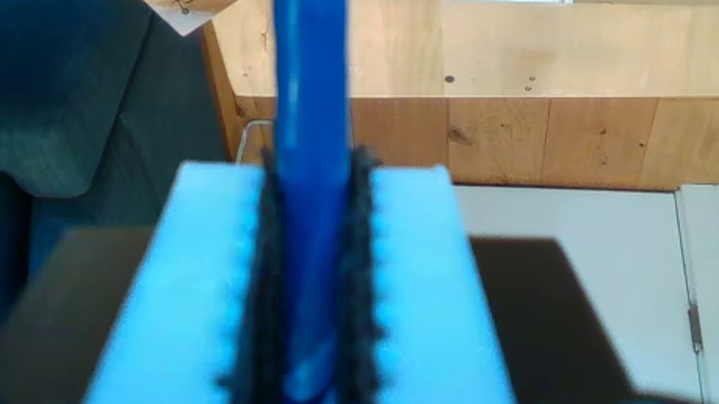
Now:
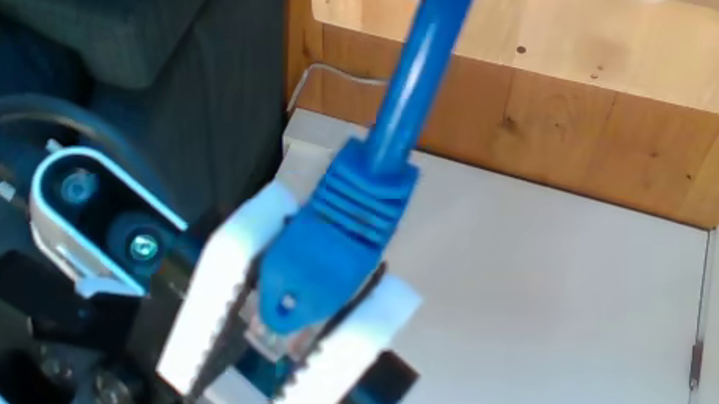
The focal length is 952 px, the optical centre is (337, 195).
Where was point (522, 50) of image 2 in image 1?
[450, 79]
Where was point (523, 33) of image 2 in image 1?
[448, 64]
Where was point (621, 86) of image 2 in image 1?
[557, 92]
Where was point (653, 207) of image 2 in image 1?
[615, 182]
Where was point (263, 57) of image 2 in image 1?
[198, 128]
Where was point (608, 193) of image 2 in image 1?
[568, 179]
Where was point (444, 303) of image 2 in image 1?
hidden
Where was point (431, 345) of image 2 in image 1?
hidden
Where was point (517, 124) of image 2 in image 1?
[464, 133]
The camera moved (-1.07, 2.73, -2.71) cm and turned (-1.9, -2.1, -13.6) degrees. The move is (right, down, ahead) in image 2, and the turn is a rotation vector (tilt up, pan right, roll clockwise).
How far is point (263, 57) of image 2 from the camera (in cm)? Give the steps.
Match in image 1: (198, 128)
Lens distortion: small
With the camera's turn undone = (198, 128) rotated by (1.9, 2.1, 13.6) degrees = (256, 70)
Disparity in y = 70 - 57 = 13 px
Pixels from centre = 70 - 195 = -125 px
Depth = (focal length * move down - pixels from centre * move ahead) / disparity = (952 * 2.73 - (-125) * (-2.71)) / 13 = (2598.96 - 338.75) / 13 = 2260.21 / 13 = 173.9 cm
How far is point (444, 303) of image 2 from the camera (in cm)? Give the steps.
Match in image 1: hidden, so can't triangulate
Estimated depth: about 194.6 cm
